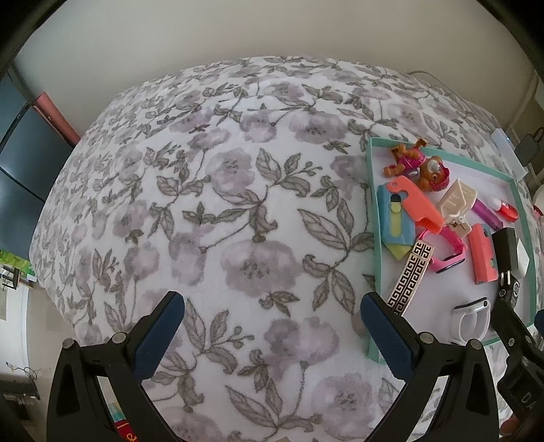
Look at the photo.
[request] When you look at this picture and think about how far things are from the camera, which would you say is nearer, the surface at (261, 122) or the bedspread seen at (238, 211)? Tell me briefly.
[reply] The bedspread seen at (238, 211), I think.
[request] How much extra distance from the camera does the surface at (105, 155) have compared with the surface at (224, 390) in metres? Tell me briefly.
[reply] The surface at (105, 155) is 0.183 m farther back.
[request] Find the depth of the surface at (313, 283). (Unit: metres) Tell me briefly.
[reply] The depth is 0.188 m.
